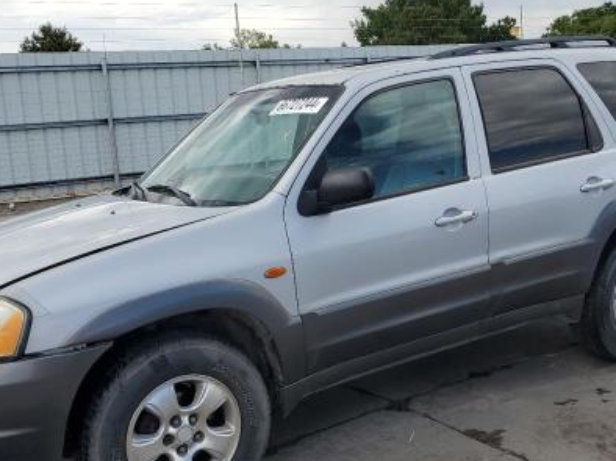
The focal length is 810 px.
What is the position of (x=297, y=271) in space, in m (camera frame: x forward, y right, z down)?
(3.42, -0.04, 0.17)

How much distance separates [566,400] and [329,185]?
1.92 meters

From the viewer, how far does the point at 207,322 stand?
11.0 feet

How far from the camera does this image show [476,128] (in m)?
4.08

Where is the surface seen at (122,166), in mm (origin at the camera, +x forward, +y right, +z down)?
(15438, -3506, -1206)

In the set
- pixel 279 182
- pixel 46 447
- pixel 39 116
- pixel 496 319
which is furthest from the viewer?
pixel 39 116

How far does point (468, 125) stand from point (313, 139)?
90cm

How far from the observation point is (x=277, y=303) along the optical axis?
3370 millimetres

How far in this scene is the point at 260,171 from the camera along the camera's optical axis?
372 cm

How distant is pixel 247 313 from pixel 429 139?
131cm

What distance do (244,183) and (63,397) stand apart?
4.19 ft

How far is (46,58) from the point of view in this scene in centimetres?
1452

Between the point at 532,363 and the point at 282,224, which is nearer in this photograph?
the point at 282,224

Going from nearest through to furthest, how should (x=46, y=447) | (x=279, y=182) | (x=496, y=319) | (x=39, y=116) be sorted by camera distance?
(x=46, y=447) → (x=279, y=182) → (x=496, y=319) → (x=39, y=116)

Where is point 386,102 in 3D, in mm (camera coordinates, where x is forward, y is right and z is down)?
(3875, 375, -606)

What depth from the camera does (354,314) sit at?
142 inches

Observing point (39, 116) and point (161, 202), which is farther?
point (39, 116)

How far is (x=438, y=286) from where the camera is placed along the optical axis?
3846 mm

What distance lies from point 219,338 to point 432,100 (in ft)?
5.29

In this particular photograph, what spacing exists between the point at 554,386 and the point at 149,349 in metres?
2.46

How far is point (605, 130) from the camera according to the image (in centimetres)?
458

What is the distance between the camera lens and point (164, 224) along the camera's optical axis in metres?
3.37

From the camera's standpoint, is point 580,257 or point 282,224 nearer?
point 282,224
